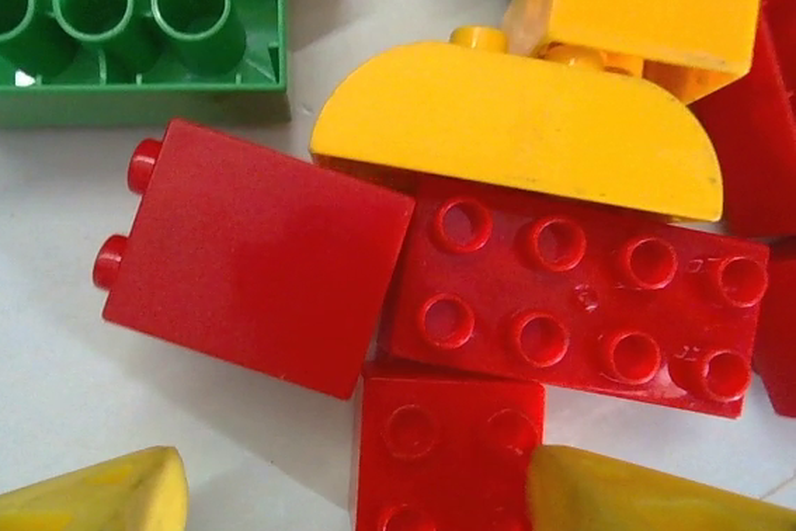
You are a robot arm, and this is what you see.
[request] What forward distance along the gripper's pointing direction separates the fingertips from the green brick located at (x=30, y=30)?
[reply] approximately 2.8cm
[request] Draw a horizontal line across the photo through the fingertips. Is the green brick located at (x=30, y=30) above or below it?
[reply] above
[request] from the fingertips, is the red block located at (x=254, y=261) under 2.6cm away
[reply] no
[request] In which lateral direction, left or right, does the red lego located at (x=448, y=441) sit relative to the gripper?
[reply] right
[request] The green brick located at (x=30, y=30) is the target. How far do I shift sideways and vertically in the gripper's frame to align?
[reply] 5.4cm left and 6.8cm up
